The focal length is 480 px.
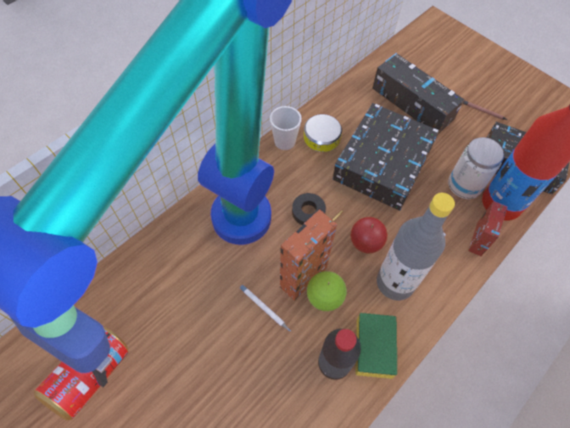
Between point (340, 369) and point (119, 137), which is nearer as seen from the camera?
point (119, 137)

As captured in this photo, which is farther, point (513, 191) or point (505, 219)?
point (505, 219)

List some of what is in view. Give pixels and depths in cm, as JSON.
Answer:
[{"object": "sponge", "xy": [377, 346], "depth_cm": 82.3}, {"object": "can", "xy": [322, 132], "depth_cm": 104.9}, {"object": "box", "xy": [416, 92], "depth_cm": 106.6}]

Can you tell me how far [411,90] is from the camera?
3.507 ft

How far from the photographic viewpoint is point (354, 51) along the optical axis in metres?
1.38

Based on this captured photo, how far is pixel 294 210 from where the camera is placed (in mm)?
971

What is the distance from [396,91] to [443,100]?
110mm

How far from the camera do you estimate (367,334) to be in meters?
0.83

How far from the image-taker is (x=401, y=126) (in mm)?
1029

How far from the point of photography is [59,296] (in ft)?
1.56

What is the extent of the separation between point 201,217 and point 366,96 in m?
0.50

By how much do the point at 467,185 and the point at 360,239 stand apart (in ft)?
0.87

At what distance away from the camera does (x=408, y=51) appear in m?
1.23

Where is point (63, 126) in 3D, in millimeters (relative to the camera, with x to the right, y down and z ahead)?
(-898, -353, 1973)

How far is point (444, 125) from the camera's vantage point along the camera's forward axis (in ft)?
3.54

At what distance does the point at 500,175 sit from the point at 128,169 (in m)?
0.73

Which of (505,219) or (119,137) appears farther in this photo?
(505,219)

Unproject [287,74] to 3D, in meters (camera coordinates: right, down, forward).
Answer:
(0.008, -0.348, 1.195)
